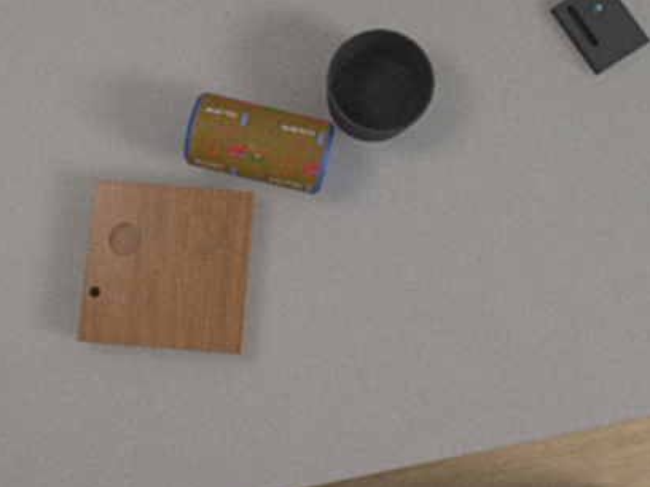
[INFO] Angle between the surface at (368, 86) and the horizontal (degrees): 0
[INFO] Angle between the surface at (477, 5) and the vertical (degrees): 90
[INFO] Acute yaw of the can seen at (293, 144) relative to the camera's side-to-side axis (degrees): 13
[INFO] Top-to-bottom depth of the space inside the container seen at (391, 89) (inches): 2.1
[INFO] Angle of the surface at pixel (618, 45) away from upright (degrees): 90
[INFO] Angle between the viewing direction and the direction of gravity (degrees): 5
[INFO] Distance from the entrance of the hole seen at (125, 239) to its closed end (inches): 0.3
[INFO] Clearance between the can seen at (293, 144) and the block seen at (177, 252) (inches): 0.4
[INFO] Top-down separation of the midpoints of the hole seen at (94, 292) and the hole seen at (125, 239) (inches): 2.0
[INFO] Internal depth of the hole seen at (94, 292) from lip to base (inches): 0.7
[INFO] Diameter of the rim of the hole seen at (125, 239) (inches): 1.2
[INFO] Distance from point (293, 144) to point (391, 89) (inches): 4.9
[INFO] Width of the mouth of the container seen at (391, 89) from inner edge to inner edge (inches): 3.4
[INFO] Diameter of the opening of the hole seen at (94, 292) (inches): 0.4
